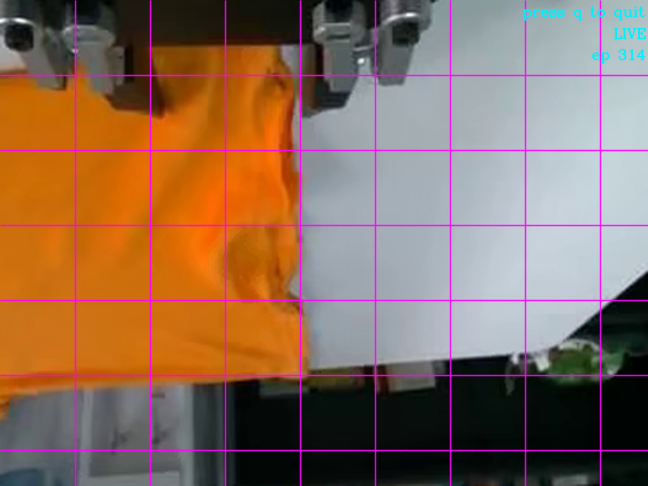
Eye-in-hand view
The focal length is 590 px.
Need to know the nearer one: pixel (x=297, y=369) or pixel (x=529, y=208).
Pixel (x=529, y=208)
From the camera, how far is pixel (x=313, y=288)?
16.4 in
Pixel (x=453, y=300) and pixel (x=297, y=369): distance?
7.0 in
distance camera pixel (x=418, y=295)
17.7 in
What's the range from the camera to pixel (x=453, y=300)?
18.3 in
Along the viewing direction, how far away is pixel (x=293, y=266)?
14.3 in
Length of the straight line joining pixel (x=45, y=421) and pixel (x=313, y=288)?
67.3 in
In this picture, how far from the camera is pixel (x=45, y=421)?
70.2 in
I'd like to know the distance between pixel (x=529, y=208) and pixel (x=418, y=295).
5.1 in
